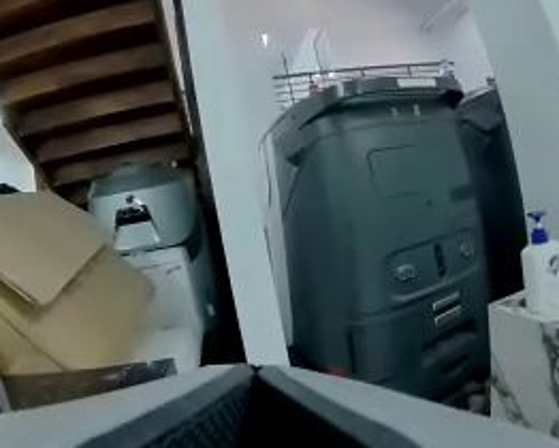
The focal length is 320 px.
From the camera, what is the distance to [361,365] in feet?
2.521

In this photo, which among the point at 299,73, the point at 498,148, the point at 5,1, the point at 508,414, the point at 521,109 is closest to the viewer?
the point at 508,414

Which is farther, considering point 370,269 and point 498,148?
point 498,148

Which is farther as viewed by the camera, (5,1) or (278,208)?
(5,1)

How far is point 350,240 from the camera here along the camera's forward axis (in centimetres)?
78.7

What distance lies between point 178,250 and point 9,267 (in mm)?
669

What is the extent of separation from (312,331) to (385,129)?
586 mm

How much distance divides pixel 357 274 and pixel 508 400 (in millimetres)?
425

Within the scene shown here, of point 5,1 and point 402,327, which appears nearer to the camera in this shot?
point 402,327

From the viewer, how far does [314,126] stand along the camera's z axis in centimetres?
79.5

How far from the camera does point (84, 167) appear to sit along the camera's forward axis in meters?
2.209

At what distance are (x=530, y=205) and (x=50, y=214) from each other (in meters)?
1.291

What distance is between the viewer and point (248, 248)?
694mm

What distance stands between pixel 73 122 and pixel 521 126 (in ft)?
7.658

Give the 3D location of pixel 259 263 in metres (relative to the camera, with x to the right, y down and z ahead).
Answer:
(-0.044, 0.086, 0.697)

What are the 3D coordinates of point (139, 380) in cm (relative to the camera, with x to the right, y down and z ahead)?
(-19.2, 22.0, 40.3)

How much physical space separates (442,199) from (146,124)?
1990mm

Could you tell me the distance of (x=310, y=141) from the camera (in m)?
0.810

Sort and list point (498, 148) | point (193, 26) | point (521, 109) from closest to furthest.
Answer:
point (193, 26)
point (521, 109)
point (498, 148)

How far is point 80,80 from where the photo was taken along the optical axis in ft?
5.342

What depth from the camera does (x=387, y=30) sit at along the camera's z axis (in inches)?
204.12

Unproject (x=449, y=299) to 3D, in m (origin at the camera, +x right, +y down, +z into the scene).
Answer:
(0.453, 0.204, 0.803)

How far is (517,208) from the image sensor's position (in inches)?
38.45
